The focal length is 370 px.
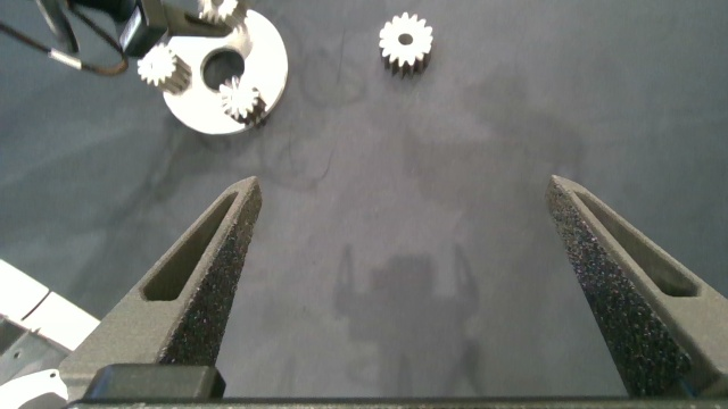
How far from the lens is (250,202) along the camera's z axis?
115 mm

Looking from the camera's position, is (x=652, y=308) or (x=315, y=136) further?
(x=315, y=136)

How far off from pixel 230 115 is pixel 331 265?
0.17 meters

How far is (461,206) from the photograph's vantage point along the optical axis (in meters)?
0.35

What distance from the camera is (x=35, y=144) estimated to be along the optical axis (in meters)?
0.41

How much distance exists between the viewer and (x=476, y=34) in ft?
1.22

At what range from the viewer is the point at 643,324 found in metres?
0.08

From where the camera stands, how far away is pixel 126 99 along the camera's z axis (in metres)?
0.40

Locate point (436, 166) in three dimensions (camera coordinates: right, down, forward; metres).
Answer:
(0.065, -0.038, 0.360)

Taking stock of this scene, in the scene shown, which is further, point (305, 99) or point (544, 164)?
point (305, 99)

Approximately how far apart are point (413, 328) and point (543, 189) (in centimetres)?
18.0

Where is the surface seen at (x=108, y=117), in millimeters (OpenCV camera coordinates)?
(-286, -96, 402)

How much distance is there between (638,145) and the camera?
13.56 inches

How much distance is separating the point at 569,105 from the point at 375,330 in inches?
11.22

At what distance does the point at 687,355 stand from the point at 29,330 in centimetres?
53.7

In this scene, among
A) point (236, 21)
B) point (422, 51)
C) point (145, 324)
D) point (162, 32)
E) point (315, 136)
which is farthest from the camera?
point (315, 136)

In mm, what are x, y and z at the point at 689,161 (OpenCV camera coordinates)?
(296, -40, 339)

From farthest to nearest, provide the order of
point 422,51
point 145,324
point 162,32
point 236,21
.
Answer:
point 422,51, point 236,21, point 162,32, point 145,324

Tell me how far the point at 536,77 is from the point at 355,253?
0.25 meters

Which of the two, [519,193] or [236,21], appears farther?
[519,193]

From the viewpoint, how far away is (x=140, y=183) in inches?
15.36

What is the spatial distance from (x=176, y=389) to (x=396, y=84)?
1.156 feet

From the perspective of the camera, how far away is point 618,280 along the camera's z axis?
0.285 feet
